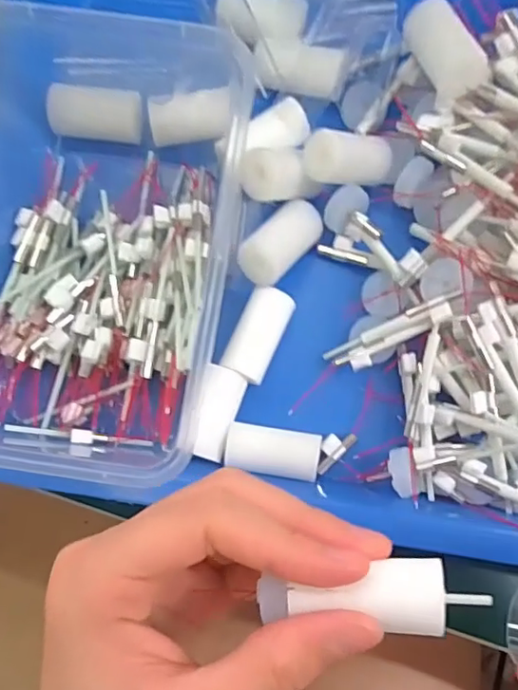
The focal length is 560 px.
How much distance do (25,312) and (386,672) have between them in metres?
0.35

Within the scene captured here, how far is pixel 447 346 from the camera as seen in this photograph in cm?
25.0

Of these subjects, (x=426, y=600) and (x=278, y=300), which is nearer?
(x=426, y=600)

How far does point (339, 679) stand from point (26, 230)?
364mm

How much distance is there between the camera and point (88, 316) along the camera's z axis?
0.25m

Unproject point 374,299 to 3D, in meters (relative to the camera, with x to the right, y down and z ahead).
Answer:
(0.052, -0.018, 0.262)

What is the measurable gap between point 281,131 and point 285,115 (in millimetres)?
11

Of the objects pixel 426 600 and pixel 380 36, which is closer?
pixel 426 600

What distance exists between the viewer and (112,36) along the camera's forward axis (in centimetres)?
28.3

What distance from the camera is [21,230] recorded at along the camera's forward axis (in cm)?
26.4

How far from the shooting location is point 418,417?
23.5 cm

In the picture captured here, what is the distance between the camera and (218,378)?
24.5 cm

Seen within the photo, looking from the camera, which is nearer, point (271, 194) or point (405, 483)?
point (405, 483)

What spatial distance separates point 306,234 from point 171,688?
0.19 m

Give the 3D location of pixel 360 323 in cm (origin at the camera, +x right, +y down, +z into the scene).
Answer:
(4.6, -0.8, 26.2)

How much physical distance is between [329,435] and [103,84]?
194 millimetres

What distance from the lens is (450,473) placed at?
0.764 ft

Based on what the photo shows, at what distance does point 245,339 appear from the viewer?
0.826 feet

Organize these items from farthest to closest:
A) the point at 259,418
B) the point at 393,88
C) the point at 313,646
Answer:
the point at 393,88 → the point at 259,418 → the point at 313,646

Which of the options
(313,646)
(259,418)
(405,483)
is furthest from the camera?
(259,418)

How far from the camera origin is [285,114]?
0.27 metres

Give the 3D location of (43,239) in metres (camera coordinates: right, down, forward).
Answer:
(-0.096, -0.044, 0.263)

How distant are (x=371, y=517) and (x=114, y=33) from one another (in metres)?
0.24
